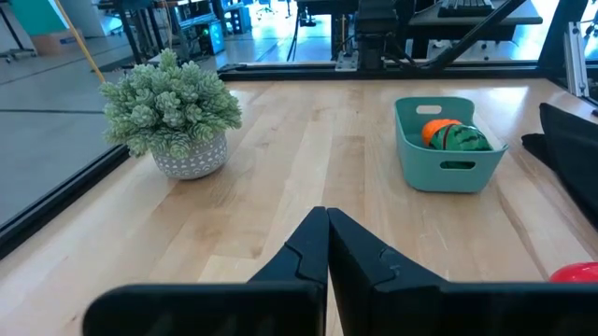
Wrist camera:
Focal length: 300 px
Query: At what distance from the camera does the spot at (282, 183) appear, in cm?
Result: 37.9
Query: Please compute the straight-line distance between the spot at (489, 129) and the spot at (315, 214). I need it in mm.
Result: 458
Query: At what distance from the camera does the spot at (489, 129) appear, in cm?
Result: 45.6
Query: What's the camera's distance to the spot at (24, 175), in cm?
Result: 212.7
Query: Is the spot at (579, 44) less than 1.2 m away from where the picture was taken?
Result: yes
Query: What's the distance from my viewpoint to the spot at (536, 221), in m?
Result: 0.295
